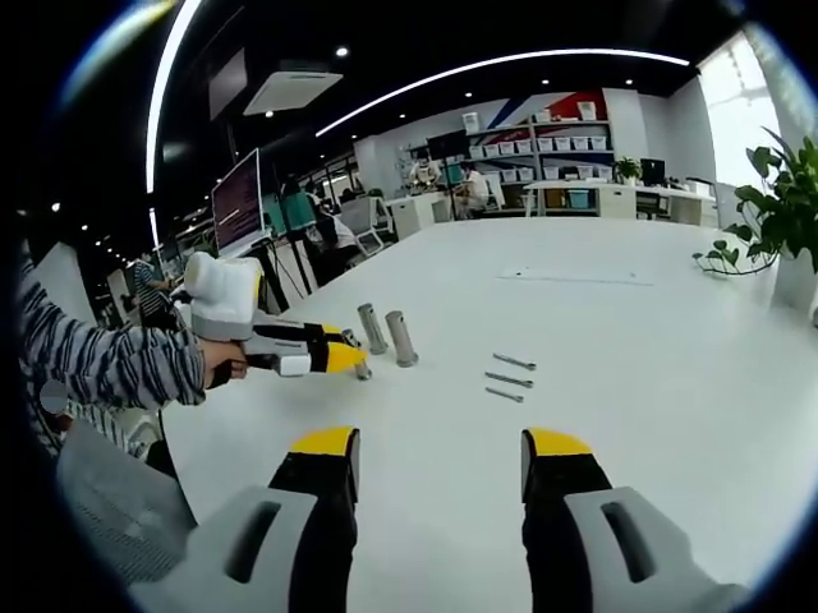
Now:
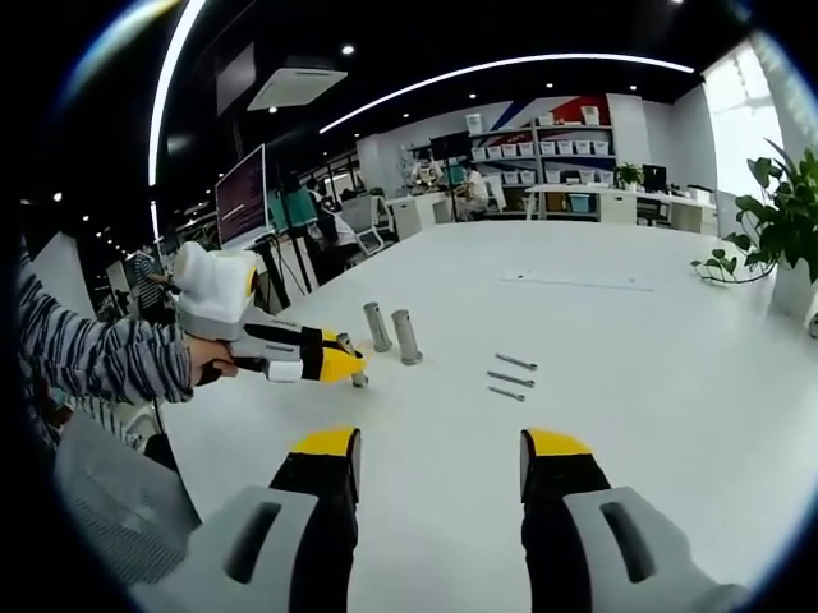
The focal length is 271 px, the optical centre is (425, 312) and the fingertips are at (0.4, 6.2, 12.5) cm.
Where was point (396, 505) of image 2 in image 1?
[396, 507]
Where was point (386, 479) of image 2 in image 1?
[381, 484]
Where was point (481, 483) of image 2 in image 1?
[478, 487]
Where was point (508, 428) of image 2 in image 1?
[506, 429]
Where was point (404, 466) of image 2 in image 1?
[400, 471]
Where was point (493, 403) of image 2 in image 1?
[491, 404]
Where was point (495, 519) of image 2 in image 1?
[496, 520]
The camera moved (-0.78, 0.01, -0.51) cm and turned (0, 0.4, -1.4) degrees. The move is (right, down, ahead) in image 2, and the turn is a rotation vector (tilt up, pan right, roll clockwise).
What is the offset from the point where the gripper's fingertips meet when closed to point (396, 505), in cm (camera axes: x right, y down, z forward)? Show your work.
Match in image 1: (396, 507)
Lens distortion: too large to triangulate
Depth ≈ 16.3 cm
Right of the camera ≈ -2.1 cm
Down from the camera ≈ 14.3 cm
From the fingertips = (right, down, depth) − fingertips = (-2.1, 14.3, 16.3) − (0.4, 6.2, 12.5) = (-2.5, 8.1, 3.8) cm
Between the fingers? no
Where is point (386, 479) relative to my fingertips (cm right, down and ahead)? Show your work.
Match in image 1: (381, 484)
Lens distortion: too large to triangulate
Depth ≈ 18.5 cm
Right of the camera ≈ -3.1 cm
Down from the camera ≈ 13.3 cm
From the fingertips = (right, down, depth) − fingertips = (-3.1, 13.3, 18.5) − (0.4, 6.2, 12.5) = (-3.5, 7.1, 6.0) cm
Between the fingers? no
